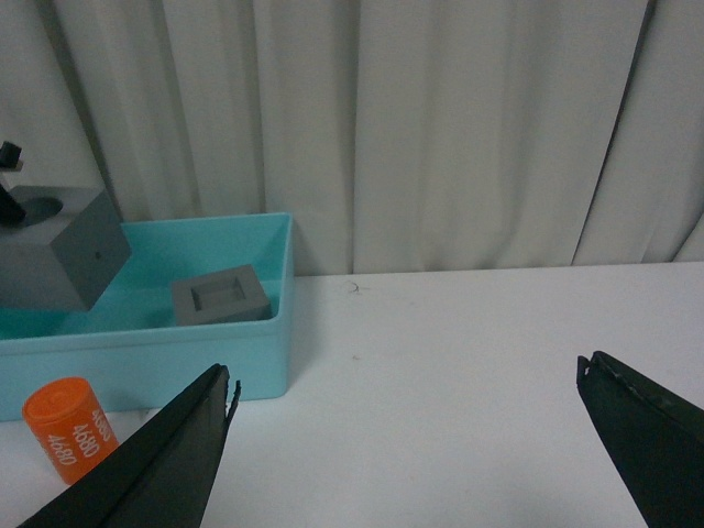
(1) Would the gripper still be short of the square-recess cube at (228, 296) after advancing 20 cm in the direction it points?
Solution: yes
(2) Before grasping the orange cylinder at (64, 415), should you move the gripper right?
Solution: no
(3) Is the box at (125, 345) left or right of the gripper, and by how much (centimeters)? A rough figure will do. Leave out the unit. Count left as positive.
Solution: +21
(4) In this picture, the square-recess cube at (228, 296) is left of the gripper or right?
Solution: left
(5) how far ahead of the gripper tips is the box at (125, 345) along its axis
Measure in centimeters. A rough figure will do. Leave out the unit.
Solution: 22
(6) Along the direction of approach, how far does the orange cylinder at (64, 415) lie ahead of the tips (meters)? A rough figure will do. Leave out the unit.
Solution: 0.15
